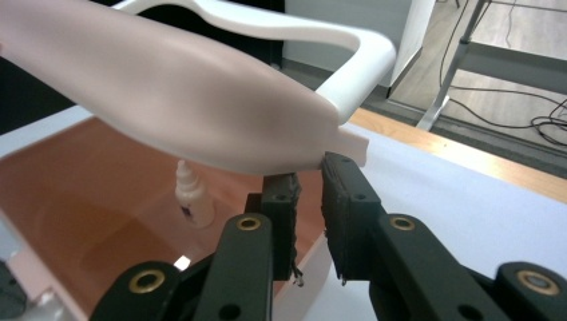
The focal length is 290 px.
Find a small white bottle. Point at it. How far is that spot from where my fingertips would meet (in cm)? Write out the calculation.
Where the fingertips would meet: at (305, 177), depth: about 11.2 cm
Small white bottle: at (194, 197), depth: about 27.5 cm
Ahead = object depth - fingertip depth = 27.5 - 11.2 = 16.3 cm
Right of the fingertips: about -9.2 cm
Down from the fingertips: about 2.9 cm
Distance = sqrt(ahead^2 + right^2 + down^2) = sqrt(16.3^2 + (-9.2)^2 + 2.9^2) = 18.9 cm
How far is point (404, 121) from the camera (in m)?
1.58
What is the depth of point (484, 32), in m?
2.48
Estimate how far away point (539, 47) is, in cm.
224.0
